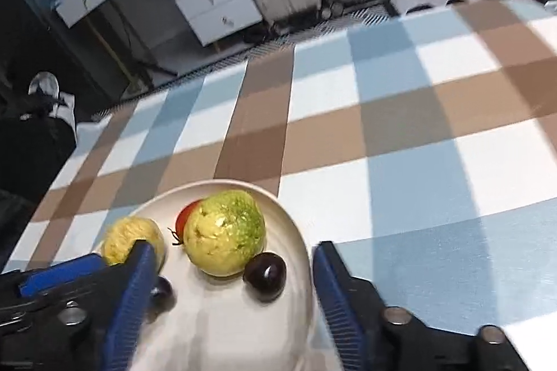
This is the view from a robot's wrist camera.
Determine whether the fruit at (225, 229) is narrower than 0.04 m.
No.
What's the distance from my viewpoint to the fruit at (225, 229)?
19.8 cm.
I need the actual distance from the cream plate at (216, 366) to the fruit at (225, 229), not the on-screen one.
8.5 cm.
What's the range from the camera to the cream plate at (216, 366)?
18.1 cm.
